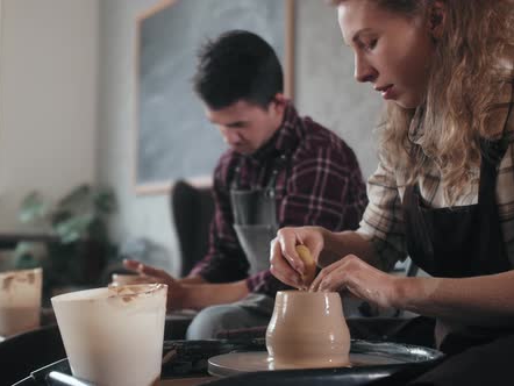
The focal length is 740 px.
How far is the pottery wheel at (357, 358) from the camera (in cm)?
89.4
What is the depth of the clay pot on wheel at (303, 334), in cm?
87.9
